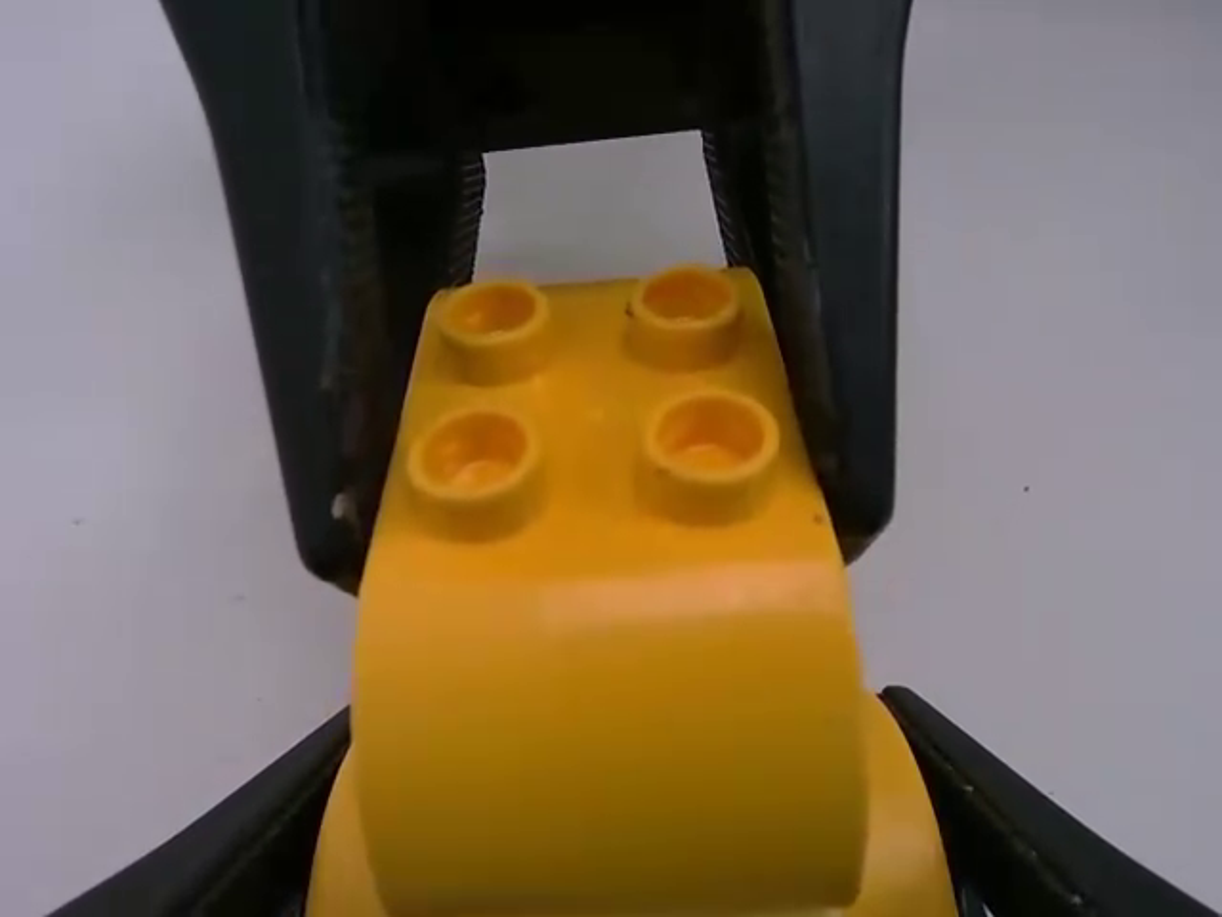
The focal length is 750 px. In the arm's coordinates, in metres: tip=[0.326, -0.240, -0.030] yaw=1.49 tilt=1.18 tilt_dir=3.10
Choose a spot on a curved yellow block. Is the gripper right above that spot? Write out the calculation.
Curved yellow block: pixel (602, 650)
Where the gripper would land: (631, 736)
Offset right in the image ≈ 0.002 m
Offset up in the image ≈ -0.012 m, ignoring height (the point only appears above the landing spot because of the viewpoint)
Image right, in the arm's axes = (cos(yaw), sin(yaw)) = (cos(1.49), sin(1.49)) = (0.081, 0.997)
Image up, in the arm's axes = (-sin(yaw), cos(yaw)) = (-0.997, 0.081)
Move = offset right × image right + offset up × image up = 0.002 × (0.081, 0.997) + (-0.012) × (-0.997, 0.081) = (0.012, 0.001) m
Target = tip + move = (0.326, -0.240) + (0.012, 0.001) = (0.338, -0.239) m
Distance to move = √(0.012² + 0.001²) = 0.012 m
Lined up (within 0.02 m)? 0.012 < 0.02, so yes
